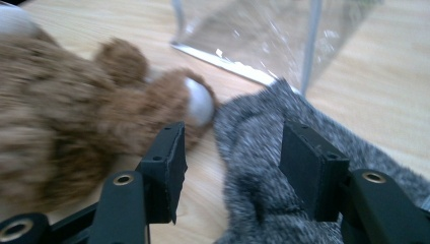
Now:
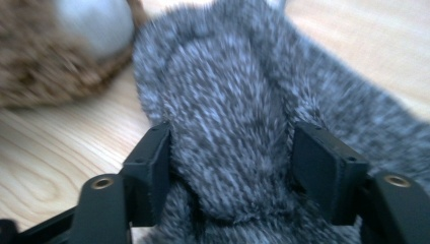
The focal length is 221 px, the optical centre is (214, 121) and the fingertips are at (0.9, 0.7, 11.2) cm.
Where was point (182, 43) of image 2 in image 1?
[243, 117]
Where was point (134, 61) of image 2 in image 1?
[214, 128]
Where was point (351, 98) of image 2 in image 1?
[352, 151]
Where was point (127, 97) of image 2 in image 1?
[208, 149]
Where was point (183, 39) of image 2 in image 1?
[244, 115]
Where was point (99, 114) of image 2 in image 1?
[193, 160]
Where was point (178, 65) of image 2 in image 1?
[241, 130]
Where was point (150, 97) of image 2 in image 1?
[224, 148]
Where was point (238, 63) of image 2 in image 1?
[277, 129]
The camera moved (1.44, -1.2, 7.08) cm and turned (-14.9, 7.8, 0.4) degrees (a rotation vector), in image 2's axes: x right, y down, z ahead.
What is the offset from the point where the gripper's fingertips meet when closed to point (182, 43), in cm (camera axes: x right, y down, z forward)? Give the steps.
Same point in image 1: (243, 117)
Lens distortion: small
With the camera's turn undone = (243, 117) rotated by (14.9, -7.8, -0.4) degrees = (213, 58)
Shift in x = 213 − 182 = 31 px
Pixels from centre = 213 − 214 = -1 px
Depth = (focal length × move right − pixels from centre × move ahead) ÷ shift = (221 × 1.44 − (-1) × 7.08) ÷ 31 = (318.24 − (-7.08)) ÷ 31 = 325.32 ÷ 31 = 10.5 cm
Right of the camera = (x − centre x) × depth ÷ focal length = (182 − 214) × 10.5 ÷ 221 = -1.5 cm
Down from the camera = (y − centre y) × depth ÷ focal length = (43 − 121) × 10.5 ÷ 221 = -3.7 cm
Offset = (right, down, depth) − fingertips = (-1.5, -3.7, 10.5) − (0.9, 0.7, 11.2) = (-2.4, -4.4, -0.7) cm
Would the fingertips close on that exact spot? no
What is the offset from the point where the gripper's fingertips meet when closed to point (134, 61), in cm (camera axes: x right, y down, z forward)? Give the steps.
Same point in image 1: (214, 128)
Lens distortion: small
With the camera's turn undone = (214, 128) rotated by (14.9, -7.8, -0.4) degrees = (183, 69)
Shift in x = 183 − 134 = 49 px
Pixels from centre = 183 − 214 = -31 px
Depth = (focal length × move right − pixels from centre × move ahead) ÷ shift = (221 × 1.44 − (-31) × 7.08) ÷ 49 = (318.24 − (-219.48)) ÷ 49 = 537.72 ÷ 49 = 11.0 cm
Right of the camera = (x − centre x) × depth ÷ focal length = (134 − 214) × 11.0 ÷ 221 = -4.0 cm
Down from the camera = (y − centre y) × depth ÷ focal length = (61 − 121) × 11.0 ÷ 221 = -3.0 cm
Offset = (right, down, depth) − fingertips = (-4.0, -3.0, 11.0) − (0.9, 0.7, 11.2) = (-4.9, -3.7, -0.2) cm
Would the fingertips close on that exact spot? no
